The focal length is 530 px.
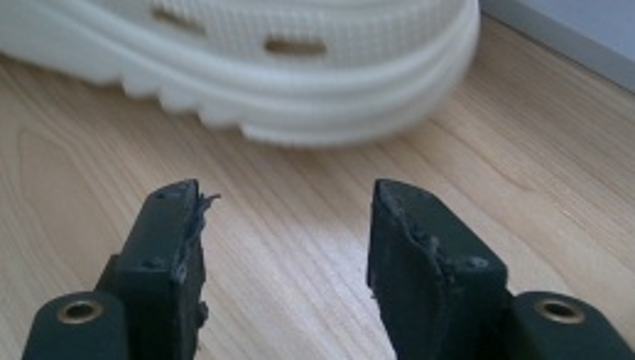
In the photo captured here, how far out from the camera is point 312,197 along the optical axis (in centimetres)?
19.0

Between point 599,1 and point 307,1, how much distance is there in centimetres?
13.3

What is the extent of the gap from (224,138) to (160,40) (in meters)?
0.050

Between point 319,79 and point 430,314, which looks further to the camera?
point 319,79

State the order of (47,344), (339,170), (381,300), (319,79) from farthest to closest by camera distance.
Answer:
(339,170) → (319,79) → (381,300) → (47,344)

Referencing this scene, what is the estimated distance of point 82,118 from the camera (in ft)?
0.692

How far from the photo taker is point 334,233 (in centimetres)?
18.3

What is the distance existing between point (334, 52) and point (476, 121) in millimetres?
73

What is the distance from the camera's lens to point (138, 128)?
20.7cm

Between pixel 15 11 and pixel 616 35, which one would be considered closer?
pixel 15 11

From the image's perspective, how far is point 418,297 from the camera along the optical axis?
0.083 metres

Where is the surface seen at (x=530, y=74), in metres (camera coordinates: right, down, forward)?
(0.079, -0.040, 0.214)

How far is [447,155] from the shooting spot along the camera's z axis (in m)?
0.197

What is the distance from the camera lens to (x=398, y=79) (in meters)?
0.167

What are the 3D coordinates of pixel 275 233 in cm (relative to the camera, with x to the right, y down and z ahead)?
(-1.5, 1.9, 18.4)

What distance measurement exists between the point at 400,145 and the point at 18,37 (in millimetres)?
149

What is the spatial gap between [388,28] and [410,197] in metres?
0.072

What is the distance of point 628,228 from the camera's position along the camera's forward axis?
0.182 meters

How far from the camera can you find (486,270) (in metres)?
0.075

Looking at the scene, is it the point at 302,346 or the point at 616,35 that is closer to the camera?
the point at 302,346

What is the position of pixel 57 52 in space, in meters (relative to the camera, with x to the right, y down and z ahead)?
(-0.096, -0.048, 0.188)

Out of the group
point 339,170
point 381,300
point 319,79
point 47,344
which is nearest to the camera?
point 47,344

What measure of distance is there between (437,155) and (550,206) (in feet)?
0.130
